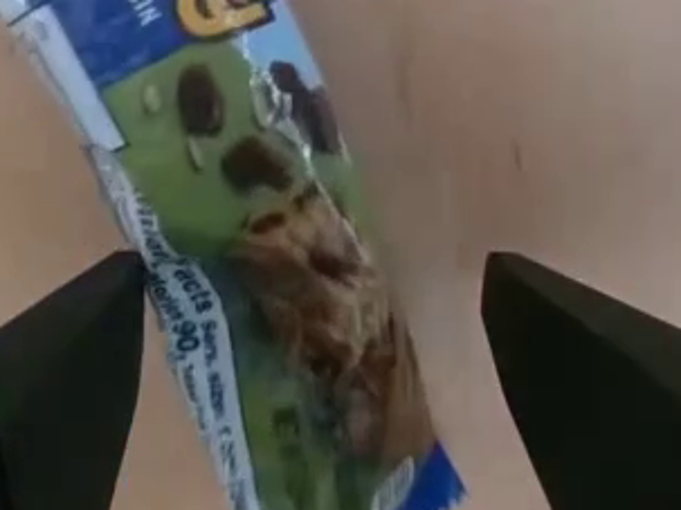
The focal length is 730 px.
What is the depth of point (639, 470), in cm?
7.0
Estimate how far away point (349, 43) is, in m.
0.110
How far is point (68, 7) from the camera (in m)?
0.085
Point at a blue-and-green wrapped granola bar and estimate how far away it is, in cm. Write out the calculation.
Position in the image: (194, 113)
Edge pixels: (103, 185), (320, 77)
Span in the image = sqrt((320 - 103)^2 + (185 - 77)^2) = 242 px
True span: about 3.1 cm
Depth = focal length * true span / span in the image = 730 * 3.1 / 242 = 9.4 cm
